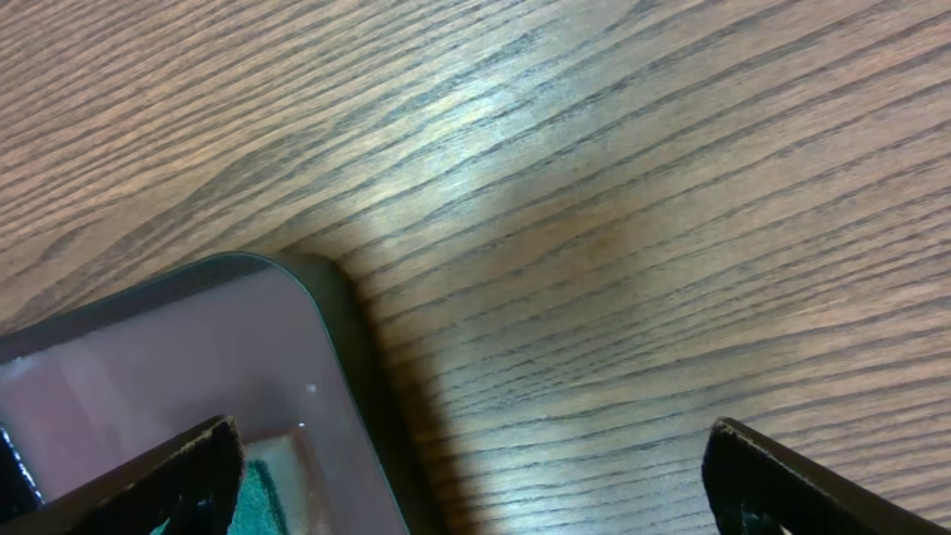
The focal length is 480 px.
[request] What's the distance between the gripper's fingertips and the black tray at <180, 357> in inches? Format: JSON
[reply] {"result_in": 5.8}
